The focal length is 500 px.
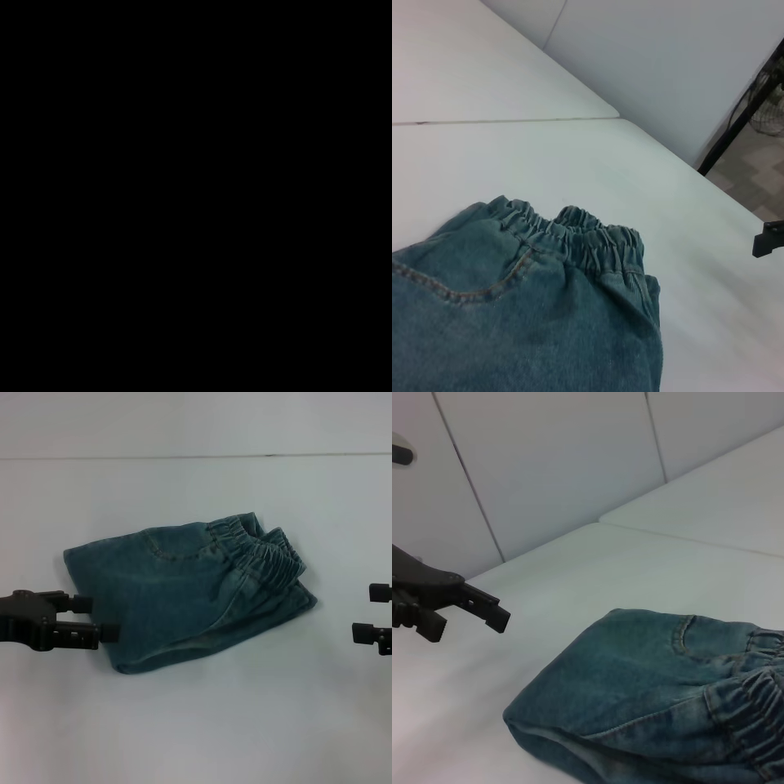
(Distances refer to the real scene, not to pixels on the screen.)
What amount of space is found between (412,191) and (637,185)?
335 mm

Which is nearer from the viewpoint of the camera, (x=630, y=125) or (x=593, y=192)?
(x=593, y=192)

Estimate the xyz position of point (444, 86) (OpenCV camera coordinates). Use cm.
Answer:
(-17.5, -13.5, 61.4)

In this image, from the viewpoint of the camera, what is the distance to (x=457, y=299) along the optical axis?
32.8 centimetres

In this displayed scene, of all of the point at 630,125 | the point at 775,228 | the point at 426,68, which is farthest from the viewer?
the point at 630,125

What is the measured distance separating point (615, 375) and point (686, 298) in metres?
0.169

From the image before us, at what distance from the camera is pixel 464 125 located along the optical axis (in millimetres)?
553

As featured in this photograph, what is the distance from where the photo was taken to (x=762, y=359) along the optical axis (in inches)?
18.55

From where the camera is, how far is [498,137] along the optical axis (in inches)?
22.53

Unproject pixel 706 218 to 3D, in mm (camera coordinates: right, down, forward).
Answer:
(165, 32, 697)

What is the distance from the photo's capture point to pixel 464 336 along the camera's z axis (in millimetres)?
309

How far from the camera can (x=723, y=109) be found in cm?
86.6

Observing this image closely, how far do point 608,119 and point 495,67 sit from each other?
8.06 inches

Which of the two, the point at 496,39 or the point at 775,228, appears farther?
the point at 496,39

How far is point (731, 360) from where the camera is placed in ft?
1.455

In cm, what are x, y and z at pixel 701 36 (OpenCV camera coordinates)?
(19.2, -27.1, 85.0)

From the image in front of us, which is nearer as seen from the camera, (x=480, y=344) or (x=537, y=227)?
(x=480, y=344)

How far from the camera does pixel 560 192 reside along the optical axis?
21.26 inches

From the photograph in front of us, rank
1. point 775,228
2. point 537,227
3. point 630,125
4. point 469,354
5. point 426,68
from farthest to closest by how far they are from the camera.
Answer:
1. point 630,125
2. point 426,68
3. point 775,228
4. point 537,227
5. point 469,354

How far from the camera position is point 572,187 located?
56.4 cm

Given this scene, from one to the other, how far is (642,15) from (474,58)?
12.61 inches

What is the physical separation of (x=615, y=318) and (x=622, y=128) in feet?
1.667

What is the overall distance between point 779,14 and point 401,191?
667mm
